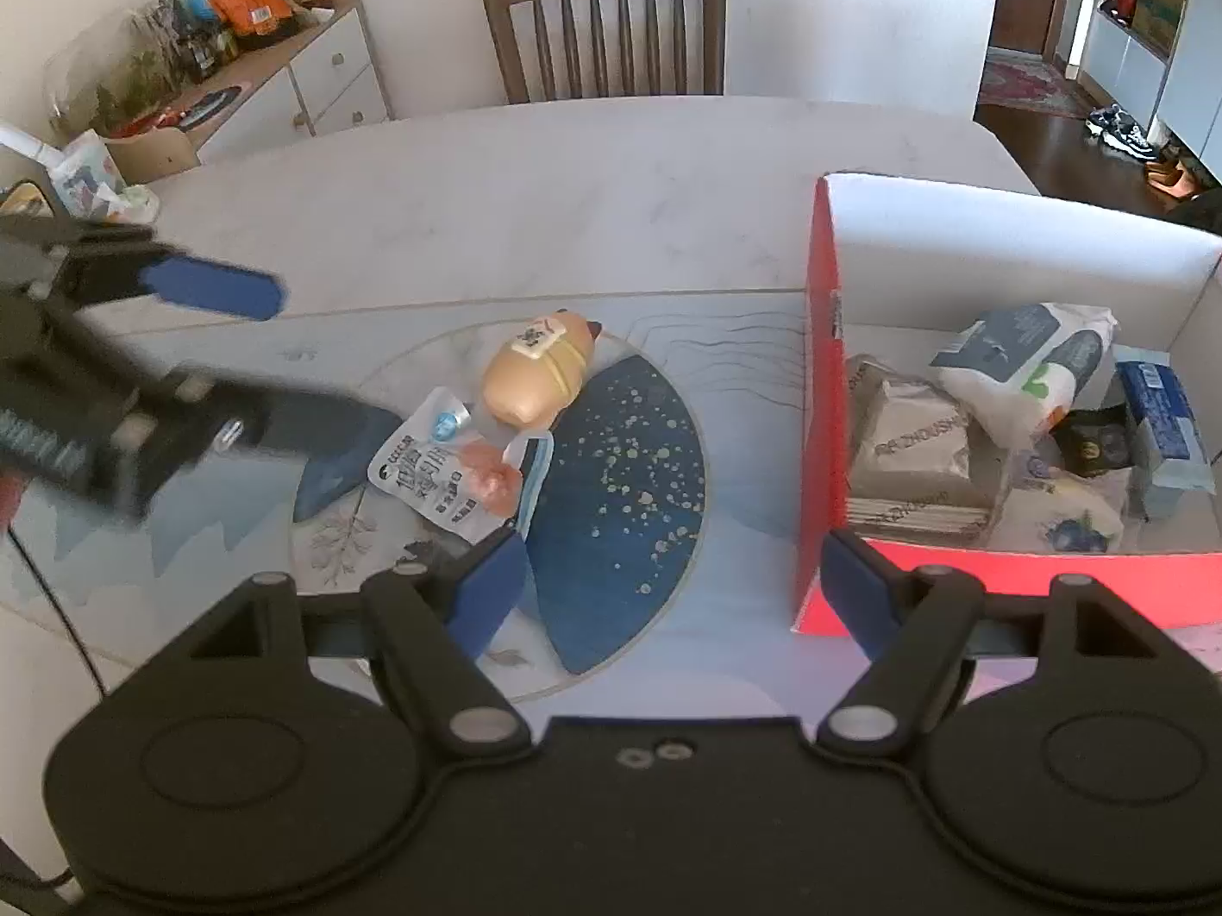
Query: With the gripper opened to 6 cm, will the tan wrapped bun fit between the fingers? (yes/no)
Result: Yes.
